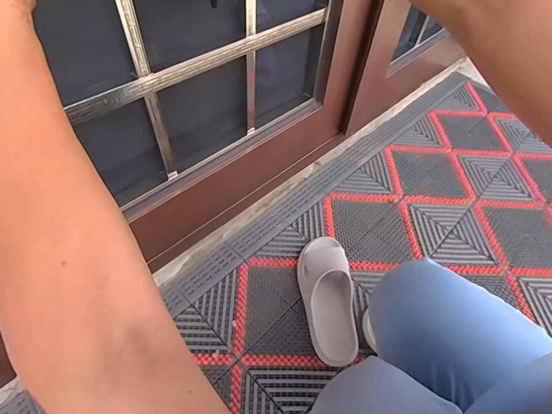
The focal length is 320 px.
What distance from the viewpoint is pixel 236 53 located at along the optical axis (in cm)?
50.3

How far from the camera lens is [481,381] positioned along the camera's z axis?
1.045ft

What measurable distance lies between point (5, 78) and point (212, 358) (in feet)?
1.813

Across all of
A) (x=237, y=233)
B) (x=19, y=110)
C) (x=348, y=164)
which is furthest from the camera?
(x=348, y=164)

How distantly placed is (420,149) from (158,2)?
34.05 inches

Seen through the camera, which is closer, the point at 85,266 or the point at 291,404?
the point at 85,266

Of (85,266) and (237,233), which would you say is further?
(237,233)

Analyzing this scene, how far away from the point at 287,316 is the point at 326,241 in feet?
0.638

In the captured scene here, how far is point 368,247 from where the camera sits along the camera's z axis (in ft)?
2.597

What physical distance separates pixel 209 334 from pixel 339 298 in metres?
0.277

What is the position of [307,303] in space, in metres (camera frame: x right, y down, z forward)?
(0.066, 0.203, 0.674)

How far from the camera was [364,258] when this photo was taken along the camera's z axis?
0.769 metres

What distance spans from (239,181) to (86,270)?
68.6 cm

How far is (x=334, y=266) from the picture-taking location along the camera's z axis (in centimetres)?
66.9

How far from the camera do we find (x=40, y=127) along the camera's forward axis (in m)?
0.186

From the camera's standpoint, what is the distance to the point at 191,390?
16.2 centimetres

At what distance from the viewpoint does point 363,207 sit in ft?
2.823

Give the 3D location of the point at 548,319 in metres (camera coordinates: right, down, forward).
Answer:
(0.597, 0.246, 0.701)

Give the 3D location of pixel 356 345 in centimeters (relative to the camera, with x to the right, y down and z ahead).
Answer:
(15.4, 26.6, 61.5)

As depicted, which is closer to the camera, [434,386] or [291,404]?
[434,386]

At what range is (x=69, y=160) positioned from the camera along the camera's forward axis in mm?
191

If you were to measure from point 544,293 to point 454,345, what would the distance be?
1.950ft

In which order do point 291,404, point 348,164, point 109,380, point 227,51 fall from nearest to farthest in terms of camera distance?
point 109,380 → point 227,51 → point 291,404 → point 348,164
